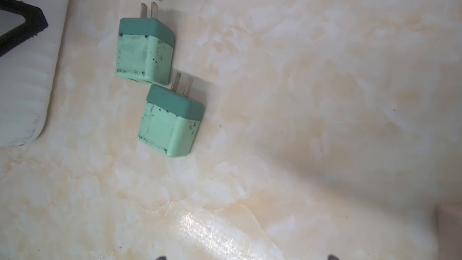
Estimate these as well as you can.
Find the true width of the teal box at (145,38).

4.6 cm

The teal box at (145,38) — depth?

17.3 cm

